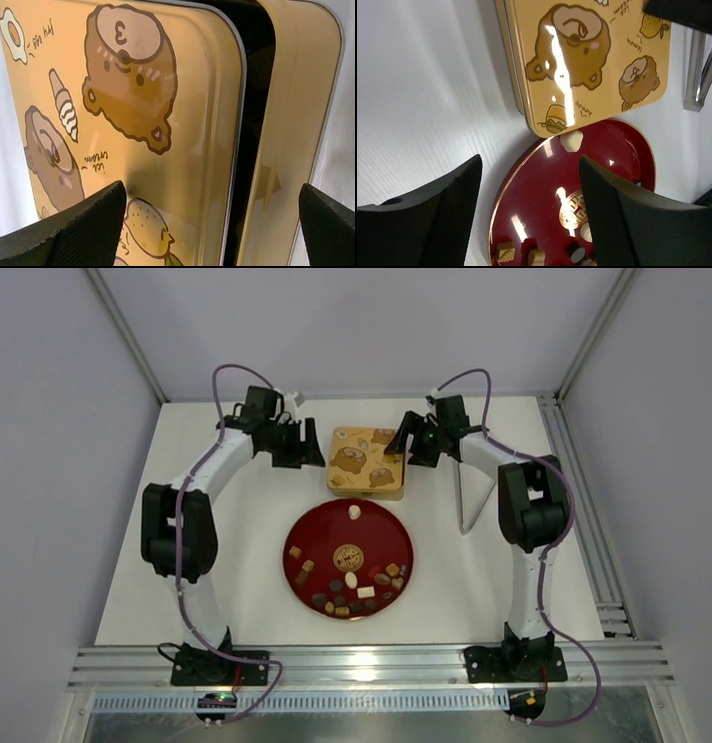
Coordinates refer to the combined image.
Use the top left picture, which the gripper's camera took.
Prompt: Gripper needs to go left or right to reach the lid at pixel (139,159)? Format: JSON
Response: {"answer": "left"}

